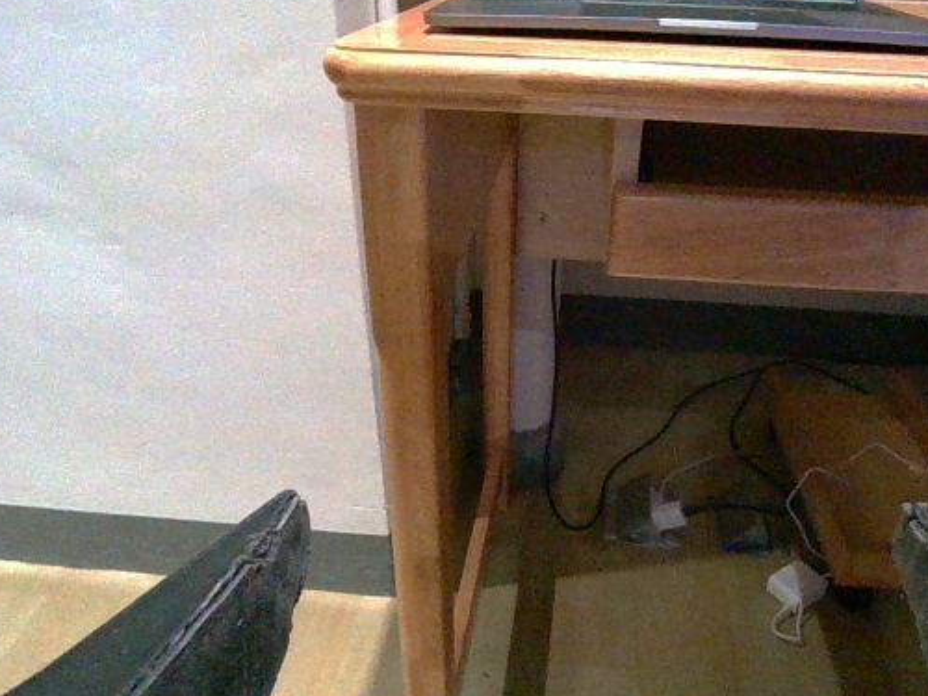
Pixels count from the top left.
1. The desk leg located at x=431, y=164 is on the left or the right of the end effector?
left
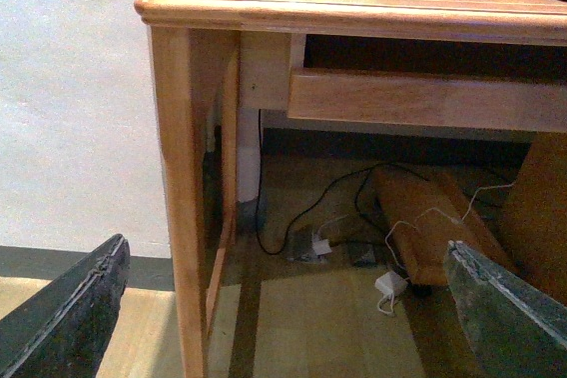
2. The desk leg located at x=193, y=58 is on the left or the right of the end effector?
left
